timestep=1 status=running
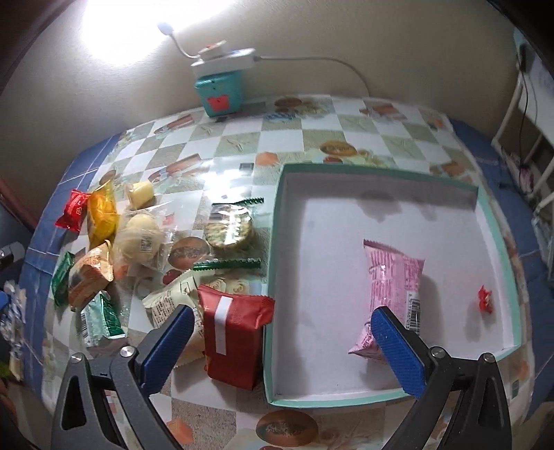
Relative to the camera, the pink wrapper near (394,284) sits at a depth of 5.6 in.
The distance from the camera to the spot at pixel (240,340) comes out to 5.2 in.
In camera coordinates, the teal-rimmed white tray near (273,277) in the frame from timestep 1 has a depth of 6.9 in.
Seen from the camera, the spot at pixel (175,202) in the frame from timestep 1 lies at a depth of 9.8 in.
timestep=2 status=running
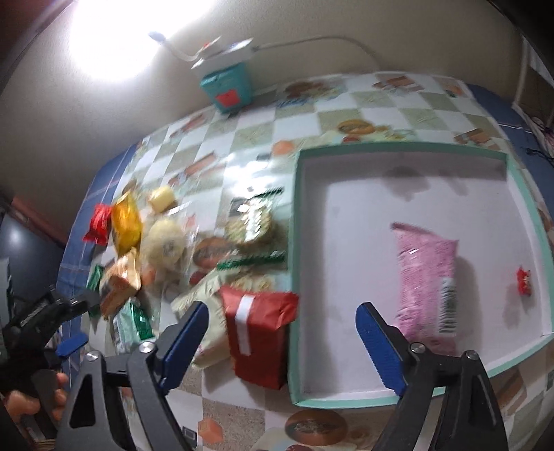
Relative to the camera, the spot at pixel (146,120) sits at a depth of 15.4 in.
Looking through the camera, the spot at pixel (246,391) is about 6.0 in away.
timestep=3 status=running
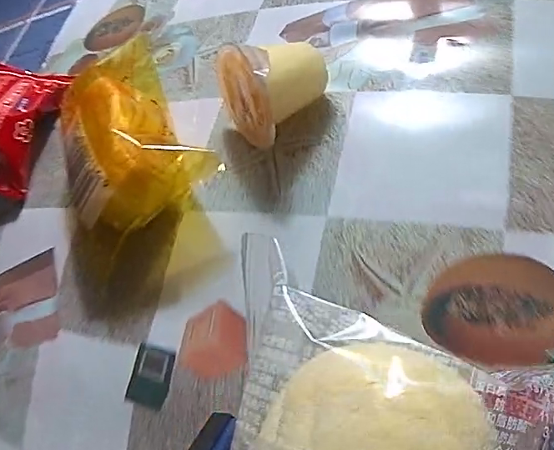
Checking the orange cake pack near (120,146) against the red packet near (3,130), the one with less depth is the orange cake pack.
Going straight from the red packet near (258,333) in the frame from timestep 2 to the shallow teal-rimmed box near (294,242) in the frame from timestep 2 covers 3.0 in.
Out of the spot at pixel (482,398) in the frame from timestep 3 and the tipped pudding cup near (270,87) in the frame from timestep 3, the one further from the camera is the tipped pudding cup near (270,87) in the frame from timestep 3.
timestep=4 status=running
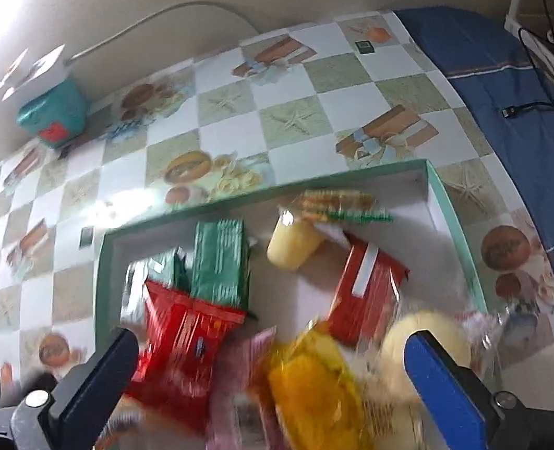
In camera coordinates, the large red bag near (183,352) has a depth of 6.8 in.
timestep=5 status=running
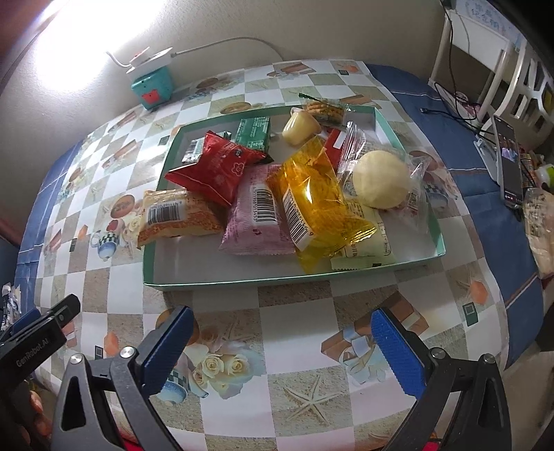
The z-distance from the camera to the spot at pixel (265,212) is 6.8 in.
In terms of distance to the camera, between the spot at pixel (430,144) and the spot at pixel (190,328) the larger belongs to the spot at pixel (430,144).
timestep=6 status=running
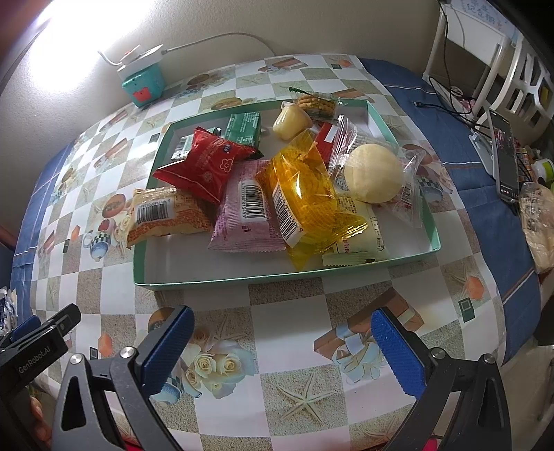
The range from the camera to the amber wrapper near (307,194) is 6.0 in.
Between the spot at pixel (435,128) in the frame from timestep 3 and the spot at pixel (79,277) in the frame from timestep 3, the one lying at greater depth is the spot at pixel (79,277) in the frame from timestep 3.
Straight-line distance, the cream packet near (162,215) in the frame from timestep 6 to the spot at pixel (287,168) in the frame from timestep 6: 4.6 in.
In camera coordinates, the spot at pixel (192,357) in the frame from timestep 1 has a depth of 6.1 in.
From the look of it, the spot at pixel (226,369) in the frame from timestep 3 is 7.1 in from the camera.
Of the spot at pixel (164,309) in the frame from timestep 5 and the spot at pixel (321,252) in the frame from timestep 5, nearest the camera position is the spot at pixel (321,252) in the frame from timestep 5.
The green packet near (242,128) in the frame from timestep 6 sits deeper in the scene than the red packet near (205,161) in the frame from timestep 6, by 2.4 in.
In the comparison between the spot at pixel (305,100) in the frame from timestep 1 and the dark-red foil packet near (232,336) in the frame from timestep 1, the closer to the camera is the dark-red foil packet near (232,336) in the frame from timestep 1.
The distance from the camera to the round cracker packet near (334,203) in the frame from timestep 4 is 8.1 in.
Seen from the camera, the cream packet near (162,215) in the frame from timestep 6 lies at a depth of 6.6 in.
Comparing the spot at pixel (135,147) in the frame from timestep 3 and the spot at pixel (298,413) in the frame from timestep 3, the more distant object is the spot at pixel (135,147) in the frame from timestep 3.
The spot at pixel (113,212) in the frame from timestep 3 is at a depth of 7.9 in.
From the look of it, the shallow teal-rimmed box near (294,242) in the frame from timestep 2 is 6.7 in from the camera.
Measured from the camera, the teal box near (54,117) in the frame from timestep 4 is 13.2 in away.
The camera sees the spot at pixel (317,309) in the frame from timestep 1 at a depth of 6.9 in.
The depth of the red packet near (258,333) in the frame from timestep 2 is 5.1 in.
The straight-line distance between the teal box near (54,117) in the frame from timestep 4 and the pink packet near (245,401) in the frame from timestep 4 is 16.0 in.
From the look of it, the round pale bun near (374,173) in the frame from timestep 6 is 6.3 in from the camera.
